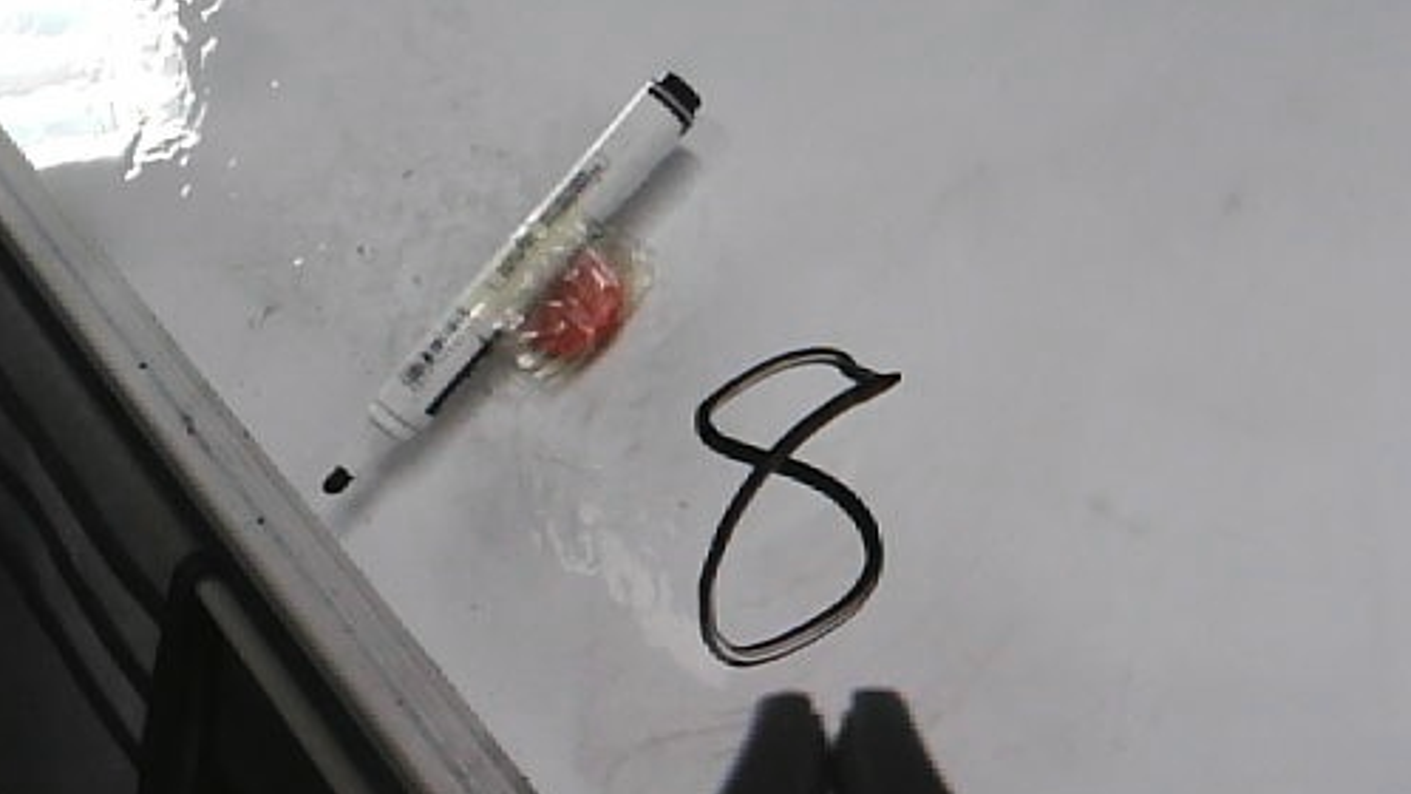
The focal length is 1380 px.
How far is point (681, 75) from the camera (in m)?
0.395
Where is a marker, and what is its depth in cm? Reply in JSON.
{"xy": [647, 129], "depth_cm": 38.1}
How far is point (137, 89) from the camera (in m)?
0.479
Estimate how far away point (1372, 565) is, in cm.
27.3
